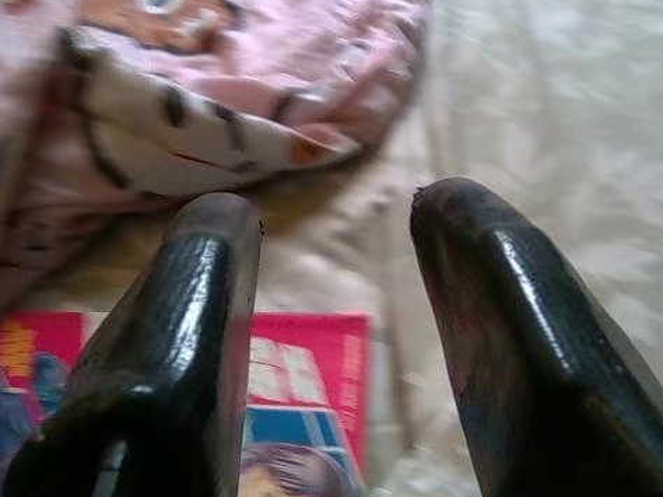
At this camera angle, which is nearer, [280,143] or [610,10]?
[280,143]

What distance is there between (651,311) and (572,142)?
0.128m

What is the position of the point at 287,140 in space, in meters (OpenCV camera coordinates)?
(-0.026, -0.064, 0.336)

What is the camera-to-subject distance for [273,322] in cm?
29.2

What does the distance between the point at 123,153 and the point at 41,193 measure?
0.167 feet

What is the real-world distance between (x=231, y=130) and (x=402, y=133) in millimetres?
121

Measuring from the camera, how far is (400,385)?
25.9cm

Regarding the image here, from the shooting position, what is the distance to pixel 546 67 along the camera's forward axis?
0.407 m

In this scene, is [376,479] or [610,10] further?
[610,10]

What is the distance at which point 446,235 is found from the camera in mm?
83

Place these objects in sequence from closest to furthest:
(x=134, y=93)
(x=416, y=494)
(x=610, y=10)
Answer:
(x=416, y=494) < (x=134, y=93) < (x=610, y=10)

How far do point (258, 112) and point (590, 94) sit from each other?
229 mm

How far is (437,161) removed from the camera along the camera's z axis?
0.359 meters

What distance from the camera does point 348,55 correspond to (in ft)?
1.308

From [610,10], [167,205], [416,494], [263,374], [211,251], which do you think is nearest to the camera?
[211,251]

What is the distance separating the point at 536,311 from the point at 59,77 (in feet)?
1.078

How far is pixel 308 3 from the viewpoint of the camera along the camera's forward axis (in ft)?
1.537

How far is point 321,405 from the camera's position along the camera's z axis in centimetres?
25.7

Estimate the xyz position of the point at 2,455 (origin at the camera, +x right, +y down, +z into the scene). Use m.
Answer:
(-0.154, 0.096, 0.265)

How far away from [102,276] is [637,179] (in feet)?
1.061

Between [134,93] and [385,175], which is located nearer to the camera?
[134,93]

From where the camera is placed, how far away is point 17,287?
323mm

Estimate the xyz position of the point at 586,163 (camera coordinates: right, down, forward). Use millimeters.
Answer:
(158, -53, 343)
